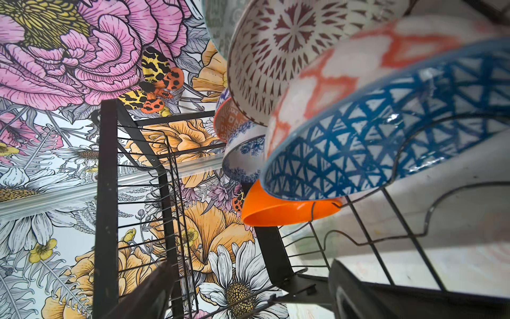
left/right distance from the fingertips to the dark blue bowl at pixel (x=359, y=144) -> Right by 3.3 inches
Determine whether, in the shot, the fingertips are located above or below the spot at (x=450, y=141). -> Below
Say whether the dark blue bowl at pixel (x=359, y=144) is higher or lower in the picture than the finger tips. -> Higher
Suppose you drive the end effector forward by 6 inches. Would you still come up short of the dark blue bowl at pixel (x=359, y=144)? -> Nope
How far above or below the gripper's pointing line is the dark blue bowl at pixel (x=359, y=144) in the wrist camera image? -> Up by 1.6 inches
